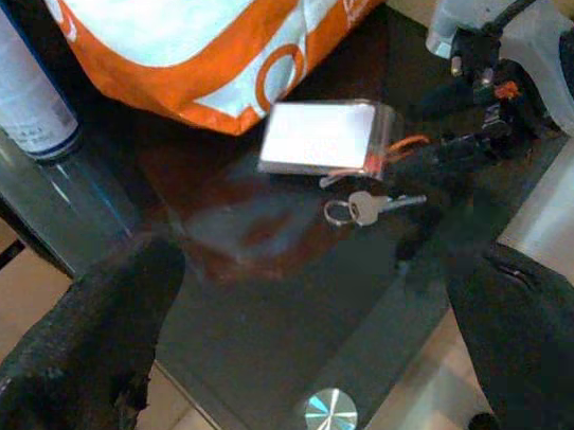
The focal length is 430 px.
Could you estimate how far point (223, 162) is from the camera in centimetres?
37.4

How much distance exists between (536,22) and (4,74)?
1.217 ft

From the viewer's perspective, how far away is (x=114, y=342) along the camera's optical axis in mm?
68

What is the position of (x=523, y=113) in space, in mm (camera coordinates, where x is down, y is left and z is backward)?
(-55, -129, -240)

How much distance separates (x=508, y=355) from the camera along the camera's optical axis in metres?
0.08

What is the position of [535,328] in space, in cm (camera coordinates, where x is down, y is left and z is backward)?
(1.9, -4.1, -7.2)

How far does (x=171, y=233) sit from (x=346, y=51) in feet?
0.84

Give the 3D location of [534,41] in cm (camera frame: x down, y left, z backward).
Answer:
(-8.5, -12.1, -21.7)

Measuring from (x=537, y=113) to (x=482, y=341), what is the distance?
0.649 feet

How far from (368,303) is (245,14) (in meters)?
0.22

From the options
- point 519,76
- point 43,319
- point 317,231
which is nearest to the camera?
point 43,319

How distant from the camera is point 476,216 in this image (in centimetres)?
31.2

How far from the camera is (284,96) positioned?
0.40 meters

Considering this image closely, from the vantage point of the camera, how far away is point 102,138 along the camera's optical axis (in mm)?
414

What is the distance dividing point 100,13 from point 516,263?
30.5cm

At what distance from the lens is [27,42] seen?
34.9cm

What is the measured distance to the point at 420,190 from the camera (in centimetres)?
33.1

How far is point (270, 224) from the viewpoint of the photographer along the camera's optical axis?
13.05 inches

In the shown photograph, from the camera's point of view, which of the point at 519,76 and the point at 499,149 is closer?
the point at 519,76

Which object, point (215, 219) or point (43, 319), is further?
point (215, 219)

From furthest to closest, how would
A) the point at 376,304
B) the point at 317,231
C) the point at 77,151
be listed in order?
the point at 77,151 > the point at 317,231 > the point at 376,304

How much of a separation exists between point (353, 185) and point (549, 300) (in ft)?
0.89

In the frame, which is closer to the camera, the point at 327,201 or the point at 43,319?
the point at 43,319
